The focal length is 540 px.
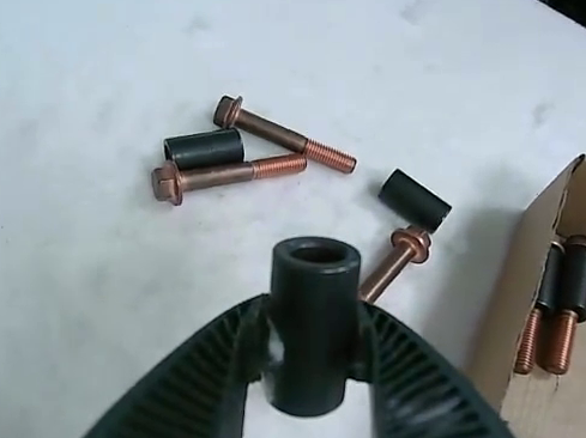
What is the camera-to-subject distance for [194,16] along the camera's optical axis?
336 mm

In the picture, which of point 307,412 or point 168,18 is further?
point 168,18

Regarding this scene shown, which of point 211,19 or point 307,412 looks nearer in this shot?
point 307,412

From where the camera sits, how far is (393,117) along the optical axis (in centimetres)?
32.1

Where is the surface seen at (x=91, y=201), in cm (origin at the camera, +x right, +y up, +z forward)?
(-9.0, 0.8, 25.3)

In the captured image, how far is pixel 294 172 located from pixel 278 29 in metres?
0.12

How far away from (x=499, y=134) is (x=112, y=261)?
236 millimetres

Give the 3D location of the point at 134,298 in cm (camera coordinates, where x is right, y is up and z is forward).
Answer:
(-6.6, -3.4, 23.3)

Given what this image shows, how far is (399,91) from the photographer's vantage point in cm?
33.5

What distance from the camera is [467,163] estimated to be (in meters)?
0.31

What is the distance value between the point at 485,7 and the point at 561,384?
0.29 meters

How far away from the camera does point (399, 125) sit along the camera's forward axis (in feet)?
1.04

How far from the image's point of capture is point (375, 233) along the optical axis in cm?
27.1

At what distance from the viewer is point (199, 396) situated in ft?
0.32

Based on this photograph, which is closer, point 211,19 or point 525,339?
point 525,339

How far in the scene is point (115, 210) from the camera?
0.25 m

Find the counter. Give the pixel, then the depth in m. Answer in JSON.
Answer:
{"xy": [89, 43], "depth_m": 0.306}

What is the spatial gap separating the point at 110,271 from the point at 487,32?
309 millimetres
